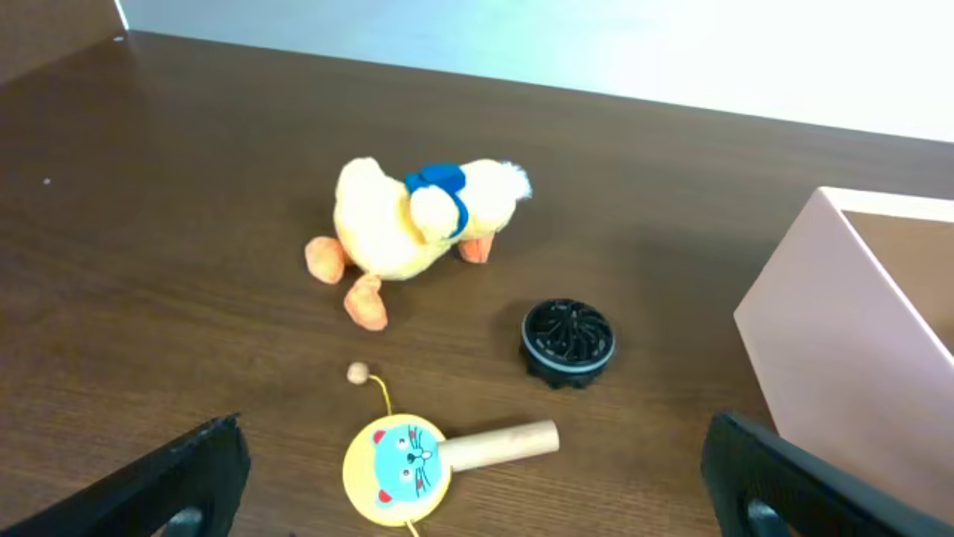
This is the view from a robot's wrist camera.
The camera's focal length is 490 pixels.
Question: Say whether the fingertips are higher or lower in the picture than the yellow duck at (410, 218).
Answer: lower

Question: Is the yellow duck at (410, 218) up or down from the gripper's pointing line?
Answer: down

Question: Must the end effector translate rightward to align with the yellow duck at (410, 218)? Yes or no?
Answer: no

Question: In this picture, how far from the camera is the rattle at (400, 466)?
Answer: 8.6 inches

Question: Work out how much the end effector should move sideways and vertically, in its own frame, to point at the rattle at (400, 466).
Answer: 1.4 inches left and 4.1 inches down

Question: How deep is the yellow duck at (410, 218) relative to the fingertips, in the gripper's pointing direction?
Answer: 7.7 inches

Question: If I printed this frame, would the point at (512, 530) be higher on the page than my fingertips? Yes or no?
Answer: no

